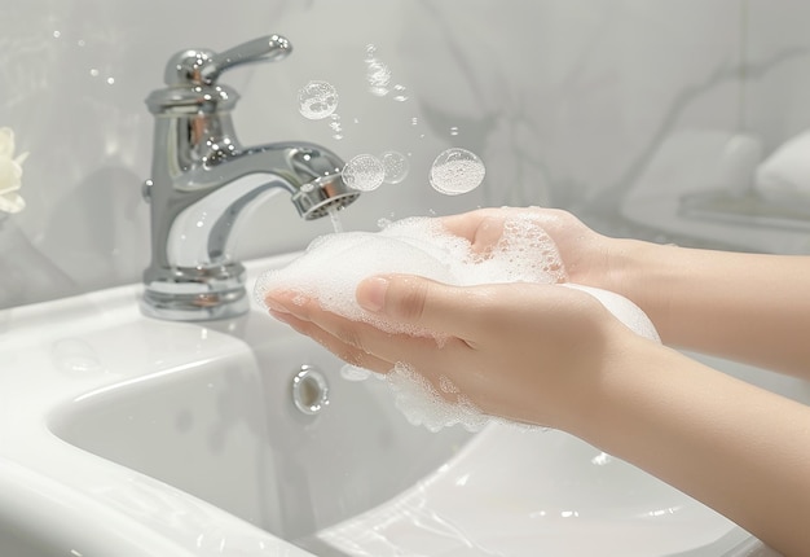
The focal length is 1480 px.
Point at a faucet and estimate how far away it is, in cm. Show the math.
Location: (219, 185)
Opposite edges: (193, 320), (245, 43)
Size in the image = sqrt((245 - 193)**2 + (320 - 43)**2) = 282 px
Physical size ~ 15.4 cm
Depth = focal length * physical size / size in the image = 1480 * 15.4 / 282 = 80.8 cm
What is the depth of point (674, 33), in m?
1.08
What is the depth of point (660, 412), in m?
0.60
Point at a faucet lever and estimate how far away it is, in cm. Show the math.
Location: (223, 61)
Opposite edges: (164, 75), (291, 44)
Size in the image = sqrt((291 - 164)**2 + (75 - 44)**2) = 131 px
Physical size ~ 7.0 cm
Depth = focal length * physical size / size in the image = 1480 * 7.0 / 131 = 79.1 cm
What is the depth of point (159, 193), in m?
0.82
